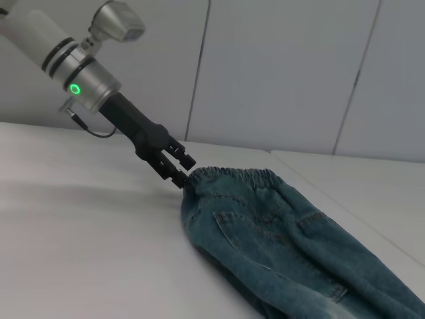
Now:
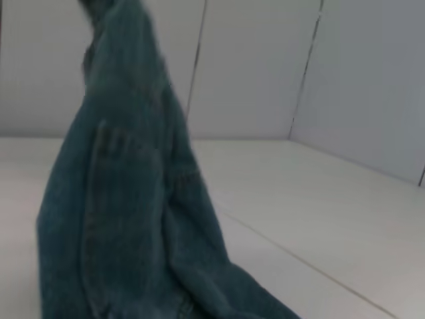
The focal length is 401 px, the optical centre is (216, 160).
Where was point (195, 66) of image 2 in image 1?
[353, 88]
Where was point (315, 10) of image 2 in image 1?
out of view
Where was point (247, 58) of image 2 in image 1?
[406, 80]
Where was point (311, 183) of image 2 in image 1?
out of view
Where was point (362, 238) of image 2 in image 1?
out of view
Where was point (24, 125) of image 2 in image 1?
[209, 133]
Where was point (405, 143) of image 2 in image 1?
out of view
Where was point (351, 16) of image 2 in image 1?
out of view
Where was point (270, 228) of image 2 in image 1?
[413, 242]
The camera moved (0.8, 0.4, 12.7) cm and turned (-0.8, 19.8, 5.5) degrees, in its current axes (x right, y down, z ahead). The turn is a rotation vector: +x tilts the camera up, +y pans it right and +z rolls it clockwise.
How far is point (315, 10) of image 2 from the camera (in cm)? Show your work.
In image 1: out of view, so can't triangulate
Estimated depth ≈ 97.3 cm
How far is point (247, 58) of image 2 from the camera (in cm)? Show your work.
In image 1: (406, 80)
Lens distortion: small
With the camera's turn undone = (406, 80) rotated by (0.8, -19.8, -5.5) degrees = (248, 72)
Parallax in y = 72 − 58 = 14 px
Pixels from centre = 72 − 160 = -88 px
Depth = (focal length × move down − pixels from centre × move ahead) ÷ parallax = (401 × 0.4 − (-88) × 12.7) ÷ 14 = (160.4 − (-1117.6)) ÷ 14 = 1278 ÷ 14 = 91.3 cm
